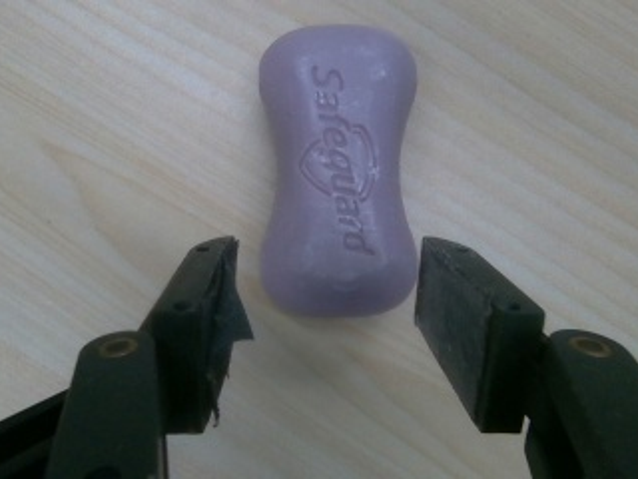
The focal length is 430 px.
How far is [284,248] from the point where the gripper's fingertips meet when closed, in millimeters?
26

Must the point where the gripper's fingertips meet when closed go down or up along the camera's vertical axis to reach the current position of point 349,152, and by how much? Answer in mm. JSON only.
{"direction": "up", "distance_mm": 33}

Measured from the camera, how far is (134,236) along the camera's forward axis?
158 millimetres

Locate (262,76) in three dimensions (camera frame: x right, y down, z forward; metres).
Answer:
(-0.019, -0.053, 0.140)

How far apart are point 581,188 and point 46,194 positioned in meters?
0.20

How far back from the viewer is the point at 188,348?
0.07 metres

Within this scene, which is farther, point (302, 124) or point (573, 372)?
point (302, 124)

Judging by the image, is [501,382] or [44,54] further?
[44,54]

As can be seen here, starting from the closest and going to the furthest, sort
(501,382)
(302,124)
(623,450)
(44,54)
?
(623,450), (501,382), (302,124), (44,54)

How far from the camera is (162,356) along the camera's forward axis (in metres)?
0.07

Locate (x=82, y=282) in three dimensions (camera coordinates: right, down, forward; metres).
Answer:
(-0.089, 0.016, 0.157)

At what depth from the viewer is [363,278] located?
0.436 ft

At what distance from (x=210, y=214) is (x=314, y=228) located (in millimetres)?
49

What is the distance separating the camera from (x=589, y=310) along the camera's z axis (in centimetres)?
17.1

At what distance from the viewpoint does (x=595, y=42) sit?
0.557 ft

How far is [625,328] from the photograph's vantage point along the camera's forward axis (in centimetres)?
17.3

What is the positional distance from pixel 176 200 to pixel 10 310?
76 millimetres

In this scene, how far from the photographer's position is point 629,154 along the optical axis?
17.2 cm

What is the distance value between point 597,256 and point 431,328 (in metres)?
0.11

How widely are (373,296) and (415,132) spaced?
0.07 metres

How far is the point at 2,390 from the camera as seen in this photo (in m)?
0.16

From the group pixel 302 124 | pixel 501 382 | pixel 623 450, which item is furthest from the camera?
pixel 302 124

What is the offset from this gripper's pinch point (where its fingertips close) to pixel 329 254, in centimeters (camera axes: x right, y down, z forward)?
(0.2, -0.2, 1.9)

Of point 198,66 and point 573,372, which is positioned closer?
point 573,372

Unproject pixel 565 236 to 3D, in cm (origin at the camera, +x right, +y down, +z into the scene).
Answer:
(9.3, -0.1, 17.0)

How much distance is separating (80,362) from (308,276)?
7.9 centimetres

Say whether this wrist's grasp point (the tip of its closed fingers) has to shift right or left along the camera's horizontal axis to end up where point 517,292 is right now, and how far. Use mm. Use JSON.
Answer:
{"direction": "right", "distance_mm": 34}
